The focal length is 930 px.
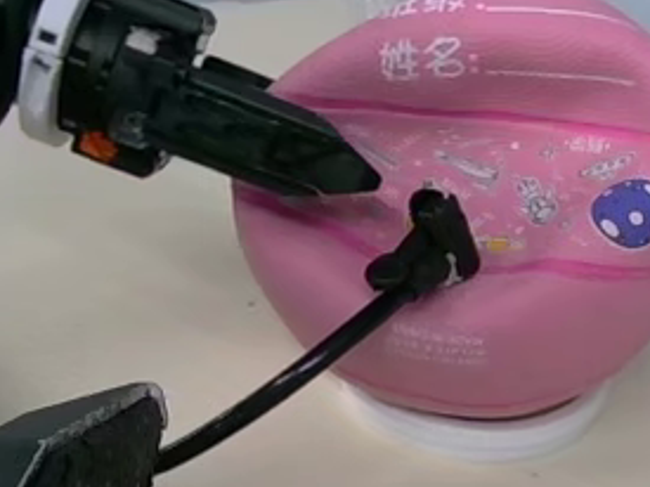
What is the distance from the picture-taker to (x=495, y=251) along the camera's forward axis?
29.6cm

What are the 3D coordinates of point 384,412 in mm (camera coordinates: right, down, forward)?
(22, 62, 337)

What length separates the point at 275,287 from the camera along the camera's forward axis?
1.078ft

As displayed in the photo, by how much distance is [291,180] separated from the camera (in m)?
0.30

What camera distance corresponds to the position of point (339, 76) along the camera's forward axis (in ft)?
1.05

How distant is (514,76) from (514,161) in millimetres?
30

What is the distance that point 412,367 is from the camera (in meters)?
0.31

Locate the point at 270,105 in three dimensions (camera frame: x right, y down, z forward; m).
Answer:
(-0.017, -0.043, 0.299)

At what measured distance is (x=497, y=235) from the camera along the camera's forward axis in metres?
0.30

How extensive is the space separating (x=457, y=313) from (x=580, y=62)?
93 mm

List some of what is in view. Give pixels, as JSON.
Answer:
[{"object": "white ring", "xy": [476, 426]}]

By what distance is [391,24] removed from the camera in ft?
1.07

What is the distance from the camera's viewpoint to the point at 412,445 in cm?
33.5

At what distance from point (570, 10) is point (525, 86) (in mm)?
32

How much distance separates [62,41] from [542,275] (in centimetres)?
16.5
